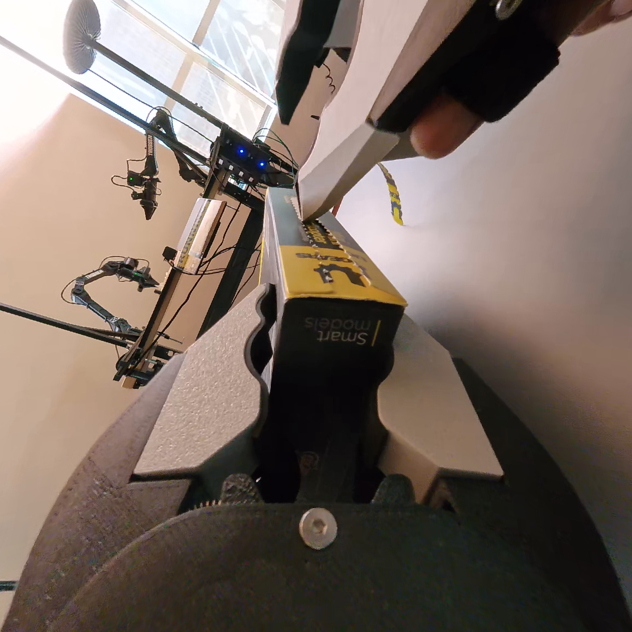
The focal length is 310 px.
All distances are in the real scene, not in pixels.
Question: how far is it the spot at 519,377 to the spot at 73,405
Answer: 279 centimeters.

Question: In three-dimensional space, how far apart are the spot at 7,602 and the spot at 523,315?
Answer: 357 centimeters.

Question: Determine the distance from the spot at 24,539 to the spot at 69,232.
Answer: 215 centimeters.

